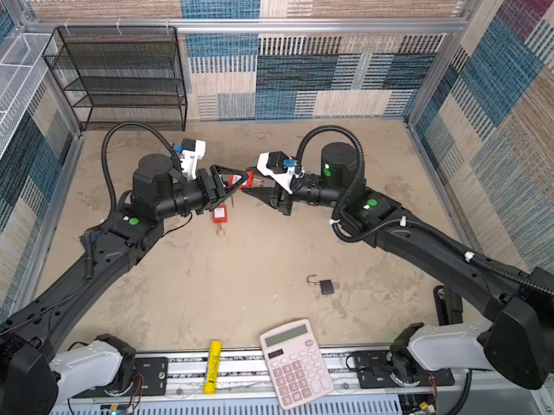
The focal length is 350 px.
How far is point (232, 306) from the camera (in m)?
0.844
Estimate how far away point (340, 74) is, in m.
1.159
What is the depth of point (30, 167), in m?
0.984
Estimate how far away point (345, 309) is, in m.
0.833
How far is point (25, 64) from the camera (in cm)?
90.7
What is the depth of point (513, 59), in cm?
82.6
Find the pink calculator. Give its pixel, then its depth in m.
(301, 374), 0.731 m
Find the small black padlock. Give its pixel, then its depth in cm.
(326, 285), 85.8 cm
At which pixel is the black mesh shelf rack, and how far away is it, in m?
(100, 69), 1.105 m
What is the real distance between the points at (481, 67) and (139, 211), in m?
0.951
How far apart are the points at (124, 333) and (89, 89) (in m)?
0.738
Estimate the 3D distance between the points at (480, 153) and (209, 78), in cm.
81.2
